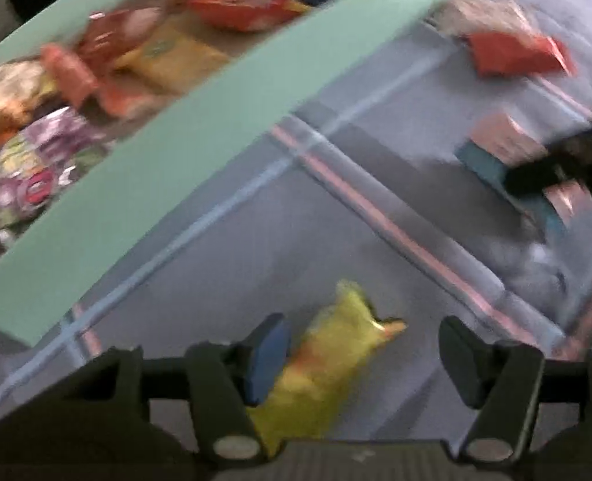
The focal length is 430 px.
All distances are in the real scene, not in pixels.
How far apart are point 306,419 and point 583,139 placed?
0.513ft

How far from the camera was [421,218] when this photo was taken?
20.7cm

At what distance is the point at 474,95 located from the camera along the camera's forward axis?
0.245 metres

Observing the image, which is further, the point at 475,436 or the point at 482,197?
the point at 482,197

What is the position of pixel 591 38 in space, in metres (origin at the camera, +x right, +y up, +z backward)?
(0.240, 0.168, -0.265)

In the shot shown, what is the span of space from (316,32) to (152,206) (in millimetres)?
131

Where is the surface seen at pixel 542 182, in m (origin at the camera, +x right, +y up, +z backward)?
(0.109, 0.026, -0.168)

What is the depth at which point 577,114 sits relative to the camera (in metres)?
0.227

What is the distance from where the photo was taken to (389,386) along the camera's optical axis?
16.8cm

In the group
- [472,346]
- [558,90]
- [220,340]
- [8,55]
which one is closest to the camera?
[472,346]

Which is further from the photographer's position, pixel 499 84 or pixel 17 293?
pixel 499 84

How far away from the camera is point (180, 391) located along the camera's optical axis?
9.2 centimetres

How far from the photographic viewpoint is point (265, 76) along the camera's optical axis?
220mm

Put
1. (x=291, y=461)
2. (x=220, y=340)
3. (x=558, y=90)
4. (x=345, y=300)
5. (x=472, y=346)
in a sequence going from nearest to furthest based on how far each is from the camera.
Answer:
(x=291, y=461)
(x=472, y=346)
(x=345, y=300)
(x=220, y=340)
(x=558, y=90)

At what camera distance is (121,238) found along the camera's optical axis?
0.210m

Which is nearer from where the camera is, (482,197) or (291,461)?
(291,461)

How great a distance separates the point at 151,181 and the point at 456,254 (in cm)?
15.3

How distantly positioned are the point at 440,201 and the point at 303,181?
0.072m

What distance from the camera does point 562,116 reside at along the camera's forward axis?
0.749ft

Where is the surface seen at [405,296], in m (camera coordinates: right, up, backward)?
(0.049, -0.025, -0.188)

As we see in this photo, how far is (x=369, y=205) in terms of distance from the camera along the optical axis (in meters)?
0.215

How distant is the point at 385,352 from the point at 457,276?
4.9cm

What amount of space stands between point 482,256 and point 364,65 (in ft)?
0.513
